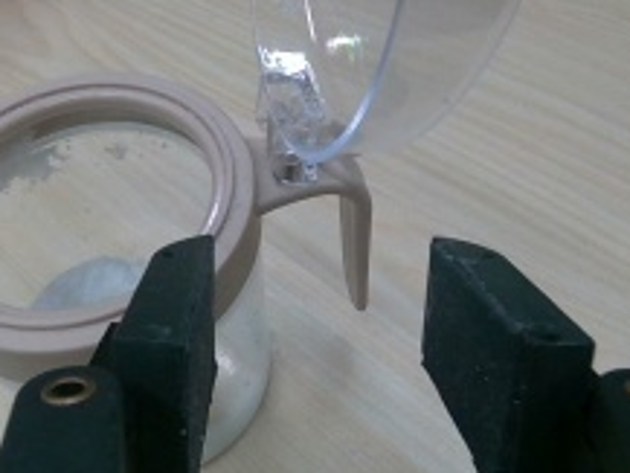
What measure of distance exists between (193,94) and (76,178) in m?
0.044

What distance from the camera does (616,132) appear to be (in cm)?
28.0

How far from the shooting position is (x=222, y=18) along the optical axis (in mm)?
325

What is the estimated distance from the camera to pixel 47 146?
0.161 metres

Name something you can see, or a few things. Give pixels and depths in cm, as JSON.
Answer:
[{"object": "jar", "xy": [88, 210], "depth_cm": 17.5}]

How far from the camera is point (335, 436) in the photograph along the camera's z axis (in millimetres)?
197

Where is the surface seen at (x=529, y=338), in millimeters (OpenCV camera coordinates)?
(24, 12, 74)

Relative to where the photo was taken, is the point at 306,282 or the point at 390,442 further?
the point at 306,282

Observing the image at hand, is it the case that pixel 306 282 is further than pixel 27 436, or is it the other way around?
pixel 306 282

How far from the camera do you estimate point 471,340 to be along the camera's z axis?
0.284ft

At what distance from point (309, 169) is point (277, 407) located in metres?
0.094

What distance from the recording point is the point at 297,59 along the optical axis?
0.137 meters

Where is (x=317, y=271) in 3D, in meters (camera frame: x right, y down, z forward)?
(0.001, 0.013, 0.234)

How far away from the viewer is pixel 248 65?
0.303m

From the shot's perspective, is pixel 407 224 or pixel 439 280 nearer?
pixel 439 280

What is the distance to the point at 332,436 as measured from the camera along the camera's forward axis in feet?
0.647

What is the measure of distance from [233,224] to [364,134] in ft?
0.151
